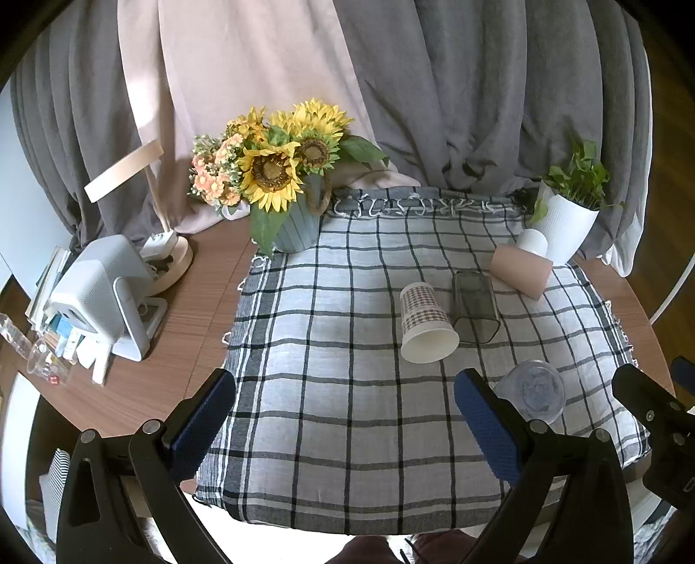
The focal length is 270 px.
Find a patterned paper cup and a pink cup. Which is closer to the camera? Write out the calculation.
Patterned paper cup: at (426, 323), depth ≈ 29.8 cm
Pink cup: at (521, 269), depth ≈ 36.5 cm
Depths: 29.8 < 36.5
Closer to the camera: patterned paper cup
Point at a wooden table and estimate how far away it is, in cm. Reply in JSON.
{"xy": [196, 313], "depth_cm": 43.4}
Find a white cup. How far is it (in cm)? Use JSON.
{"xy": [532, 241], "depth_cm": 39.9}
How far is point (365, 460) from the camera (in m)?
0.259
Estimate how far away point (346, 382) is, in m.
0.327
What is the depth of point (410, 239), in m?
0.508
